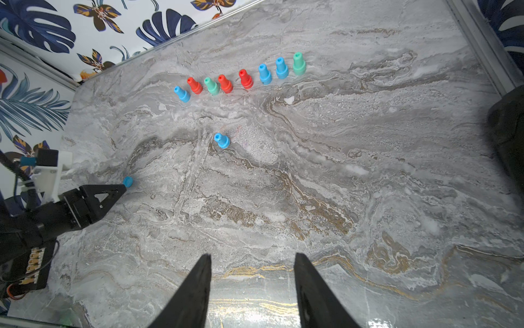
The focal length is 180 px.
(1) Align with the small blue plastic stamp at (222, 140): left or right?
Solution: left
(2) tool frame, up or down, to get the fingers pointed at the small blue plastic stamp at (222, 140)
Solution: down
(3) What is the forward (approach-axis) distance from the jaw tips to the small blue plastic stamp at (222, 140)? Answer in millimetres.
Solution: 291
